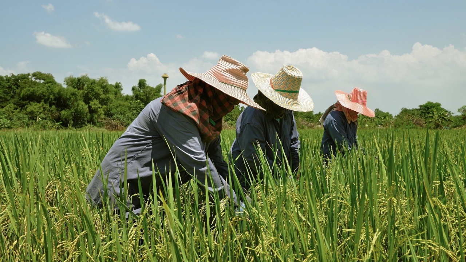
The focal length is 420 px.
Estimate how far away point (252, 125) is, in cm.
237.4
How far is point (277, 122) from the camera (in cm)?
255.9
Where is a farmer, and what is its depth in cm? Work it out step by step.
Pixel: (176, 138)
Edges: (99, 206), (248, 69)
Apparent size = √((248 − 99)² + (206 − 69)²) = 202 px
Physical size ≈ 90.0 cm
Depth = focal length × physical size ÷ apparent size = 420 × 90.0 ÷ 202 = 187.1 cm
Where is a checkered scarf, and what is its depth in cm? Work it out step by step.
Pixel: (201, 106)
Edges: (173, 89), (222, 118)
Apparent size = √((222 − 173)² + (118 − 89)²) = 57 px
Physical size ≈ 24.8 cm
Depth = focal length × physical size ÷ apparent size = 420 × 24.8 ÷ 57 = 182.7 cm
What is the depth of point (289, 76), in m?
2.484
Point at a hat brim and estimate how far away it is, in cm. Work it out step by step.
Pixel: (223, 87)
Edges: (179, 67), (264, 109)
Apparent size = √((264 − 179)² + (109 − 67)²) = 95 px
Physical size ≈ 41.8 cm
Depth = focal length × physical size ÷ apparent size = 420 × 41.8 ÷ 95 = 184.8 cm
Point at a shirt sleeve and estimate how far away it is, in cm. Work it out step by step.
Pixel: (191, 150)
Edges: (161, 110), (237, 203)
Apparent size = √((237 − 161)² + (203 − 110)²) = 120 px
Physical size ≈ 49.8 cm
Depth = focal length × physical size ÷ apparent size = 420 × 49.8 ÷ 120 = 174.3 cm
